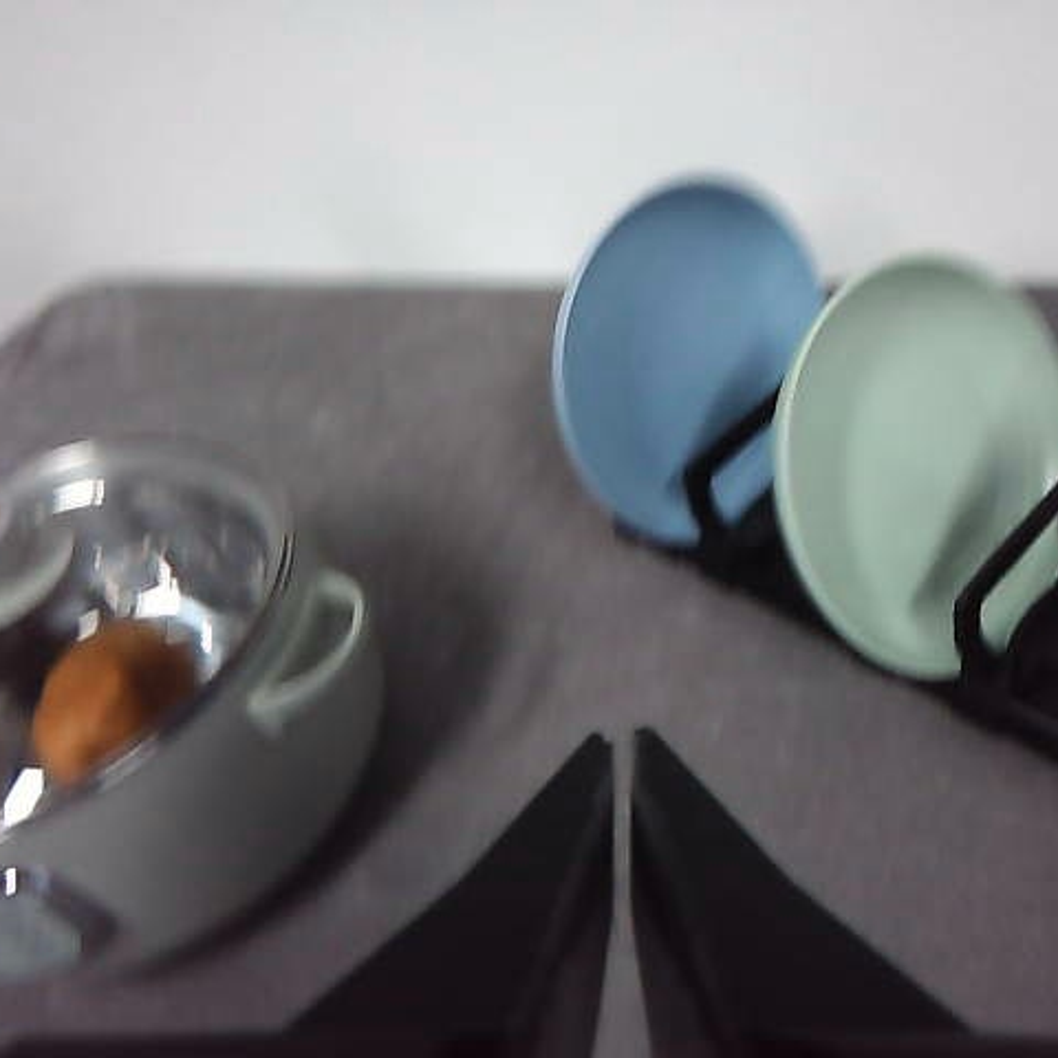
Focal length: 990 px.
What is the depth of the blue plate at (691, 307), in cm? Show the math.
Actual size: about 18.5 cm
Edge pixels: (591, 490), (750, 192)
Size in pixels = sqrt((750 - 591)^2 + (490 - 192)^2) = 338 px
Distance = focal length * actual size / size in pixels = 990 * 18.5 / 338 = 54.2 cm
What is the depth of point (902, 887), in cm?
43.0
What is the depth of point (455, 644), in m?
0.573
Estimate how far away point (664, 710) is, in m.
0.516
